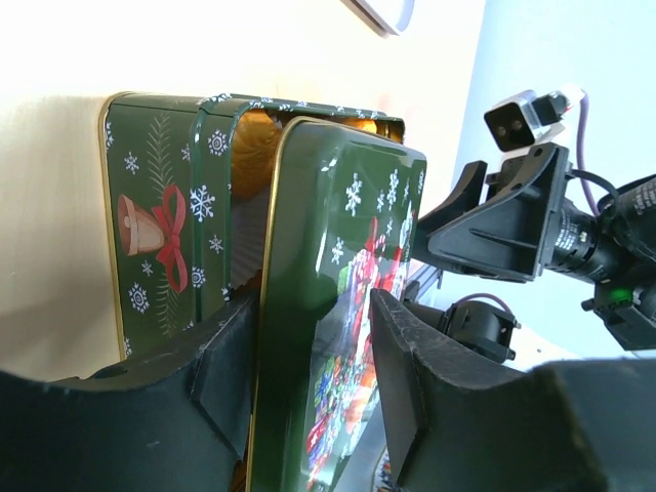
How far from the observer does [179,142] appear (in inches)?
4.54

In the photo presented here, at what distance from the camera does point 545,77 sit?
0.693 meters

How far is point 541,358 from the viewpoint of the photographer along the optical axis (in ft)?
1.626

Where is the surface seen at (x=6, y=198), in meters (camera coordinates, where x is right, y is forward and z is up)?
(-0.091, 0.111, 0.015)

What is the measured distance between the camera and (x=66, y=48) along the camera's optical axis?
0.377 feet

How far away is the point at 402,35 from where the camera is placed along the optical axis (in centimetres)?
33.8

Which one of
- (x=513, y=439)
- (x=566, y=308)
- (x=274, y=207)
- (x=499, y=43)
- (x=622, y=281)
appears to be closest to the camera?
(x=513, y=439)

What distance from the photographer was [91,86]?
12.4cm

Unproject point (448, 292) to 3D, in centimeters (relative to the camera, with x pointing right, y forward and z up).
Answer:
(25.5, 86.8, -8.9)

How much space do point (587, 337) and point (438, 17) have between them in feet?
2.203

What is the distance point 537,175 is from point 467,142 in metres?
0.528

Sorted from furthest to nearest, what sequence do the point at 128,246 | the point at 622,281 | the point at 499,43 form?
the point at 499,43 > the point at 622,281 > the point at 128,246

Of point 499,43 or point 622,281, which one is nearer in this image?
point 622,281

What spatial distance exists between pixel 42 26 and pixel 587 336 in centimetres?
91.6

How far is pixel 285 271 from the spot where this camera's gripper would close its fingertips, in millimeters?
35

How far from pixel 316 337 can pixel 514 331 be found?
0.455 meters

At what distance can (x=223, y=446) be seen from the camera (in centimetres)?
9.6

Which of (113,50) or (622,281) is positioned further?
(622,281)

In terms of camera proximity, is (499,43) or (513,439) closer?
(513,439)

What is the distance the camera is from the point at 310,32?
8.66 inches

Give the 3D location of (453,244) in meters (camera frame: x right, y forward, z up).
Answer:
(0.083, 0.271, 0.005)

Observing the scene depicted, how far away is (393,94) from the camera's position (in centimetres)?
36.1

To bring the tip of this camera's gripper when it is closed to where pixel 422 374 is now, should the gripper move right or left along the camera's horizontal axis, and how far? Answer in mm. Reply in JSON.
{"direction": "right", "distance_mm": 22}

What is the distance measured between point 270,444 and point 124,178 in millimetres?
100

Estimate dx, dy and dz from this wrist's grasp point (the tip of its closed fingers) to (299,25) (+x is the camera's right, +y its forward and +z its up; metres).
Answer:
(-0.011, 0.060, 0.136)

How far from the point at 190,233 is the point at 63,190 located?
0.142 ft

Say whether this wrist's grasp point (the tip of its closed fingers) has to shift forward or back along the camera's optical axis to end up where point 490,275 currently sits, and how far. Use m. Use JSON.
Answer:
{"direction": "forward", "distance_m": 0.148}
